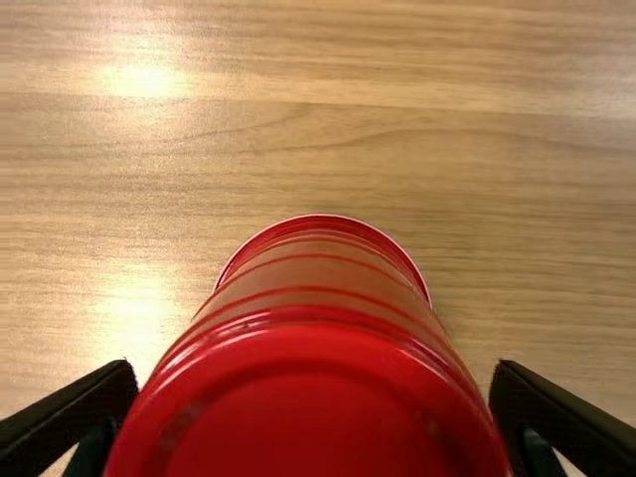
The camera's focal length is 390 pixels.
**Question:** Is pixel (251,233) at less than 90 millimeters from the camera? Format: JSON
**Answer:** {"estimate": false}

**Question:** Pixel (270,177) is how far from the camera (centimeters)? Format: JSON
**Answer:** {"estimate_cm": 16.6}

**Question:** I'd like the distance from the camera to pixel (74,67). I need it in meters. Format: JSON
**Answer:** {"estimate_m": 0.166}

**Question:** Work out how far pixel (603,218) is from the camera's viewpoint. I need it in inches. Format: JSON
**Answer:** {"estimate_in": 6.4}

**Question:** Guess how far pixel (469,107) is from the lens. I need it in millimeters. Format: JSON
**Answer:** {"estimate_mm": 162}

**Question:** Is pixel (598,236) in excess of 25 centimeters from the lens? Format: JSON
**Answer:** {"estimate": false}

